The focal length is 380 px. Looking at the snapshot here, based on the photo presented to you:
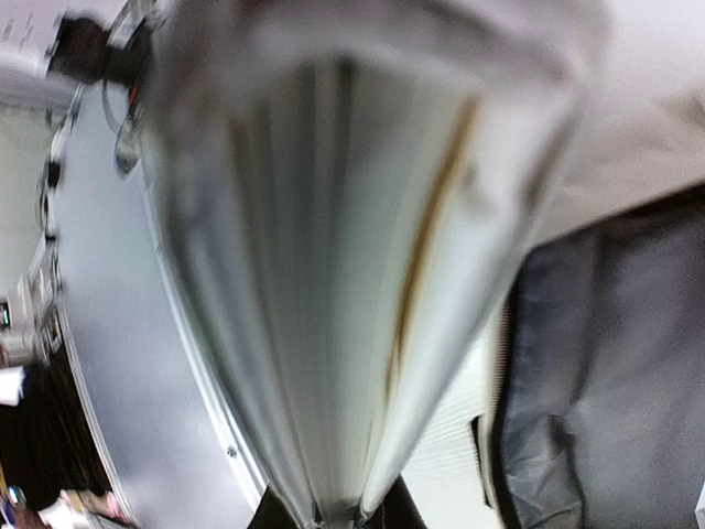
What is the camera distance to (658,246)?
0.16 metres

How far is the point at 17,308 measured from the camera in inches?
28.85

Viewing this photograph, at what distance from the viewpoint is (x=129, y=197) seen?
45.7 centimetres

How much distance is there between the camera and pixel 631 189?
148 millimetres

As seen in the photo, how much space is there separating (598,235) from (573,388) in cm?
8.3

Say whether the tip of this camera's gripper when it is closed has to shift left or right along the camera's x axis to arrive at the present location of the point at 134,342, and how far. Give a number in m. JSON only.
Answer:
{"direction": "left", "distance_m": 0.288}

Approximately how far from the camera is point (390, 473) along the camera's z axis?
2.94 inches

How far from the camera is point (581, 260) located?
17.1 cm

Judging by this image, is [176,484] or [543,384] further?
[176,484]

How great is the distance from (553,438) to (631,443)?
0.06m

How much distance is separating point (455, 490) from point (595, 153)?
9.91 inches

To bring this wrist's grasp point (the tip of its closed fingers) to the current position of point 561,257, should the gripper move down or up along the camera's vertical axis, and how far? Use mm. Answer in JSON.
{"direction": "up", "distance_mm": 55}

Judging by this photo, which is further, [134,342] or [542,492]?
[134,342]

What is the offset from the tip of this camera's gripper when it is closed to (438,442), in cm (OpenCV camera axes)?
(6.8, 8.0, 16.2)

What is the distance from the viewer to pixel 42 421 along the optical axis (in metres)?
0.74

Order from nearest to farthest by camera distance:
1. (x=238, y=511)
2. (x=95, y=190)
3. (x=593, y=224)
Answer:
(x=593, y=224), (x=238, y=511), (x=95, y=190)

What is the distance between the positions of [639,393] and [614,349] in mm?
35

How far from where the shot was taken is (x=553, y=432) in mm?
189

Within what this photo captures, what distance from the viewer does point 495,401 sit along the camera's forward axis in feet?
0.61

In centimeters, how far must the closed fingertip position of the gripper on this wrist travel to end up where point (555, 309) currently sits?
13.8

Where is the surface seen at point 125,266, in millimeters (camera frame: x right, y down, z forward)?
(-304, 1, 466)

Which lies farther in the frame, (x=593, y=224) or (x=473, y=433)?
(x=473, y=433)

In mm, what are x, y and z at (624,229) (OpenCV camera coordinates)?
(153, -20, 169)

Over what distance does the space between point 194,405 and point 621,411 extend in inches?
15.96

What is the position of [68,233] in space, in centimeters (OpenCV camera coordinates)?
(-54.2, -6.3, 61.0)

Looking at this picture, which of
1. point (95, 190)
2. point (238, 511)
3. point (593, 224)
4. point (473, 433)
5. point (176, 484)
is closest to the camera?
point (593, 224)

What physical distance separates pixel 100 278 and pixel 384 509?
603mm
